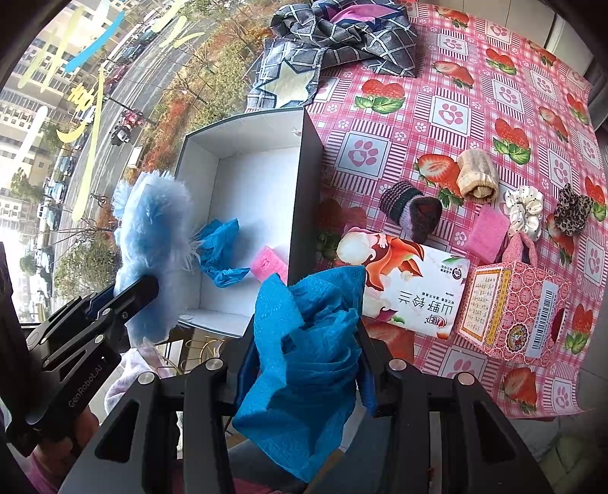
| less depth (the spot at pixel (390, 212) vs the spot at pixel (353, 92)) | spot at pixel (390, 212) |
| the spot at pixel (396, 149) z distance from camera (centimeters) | 30.1 |
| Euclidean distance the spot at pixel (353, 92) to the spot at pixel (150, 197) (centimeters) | 36.8 |
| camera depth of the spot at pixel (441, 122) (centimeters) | 27.9 |
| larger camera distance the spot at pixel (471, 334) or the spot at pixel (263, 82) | spot at pixel (263, 82) |
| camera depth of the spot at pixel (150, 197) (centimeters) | 12.3 |
